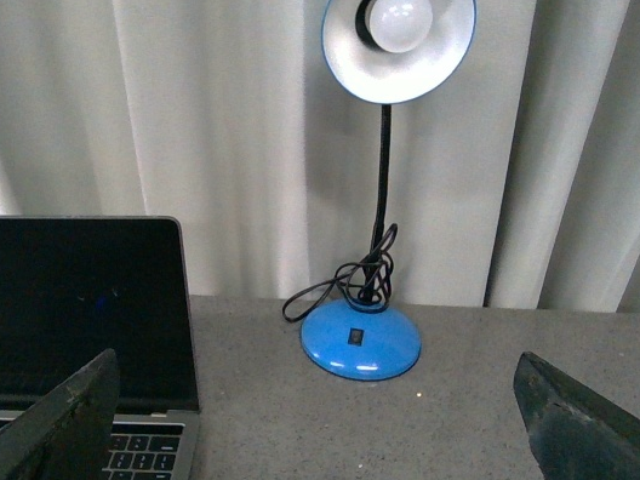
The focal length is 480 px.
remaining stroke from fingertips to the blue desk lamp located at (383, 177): 40.7 cm
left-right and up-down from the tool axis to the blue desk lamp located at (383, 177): right by 11.2 cm and down by 11.4 cm
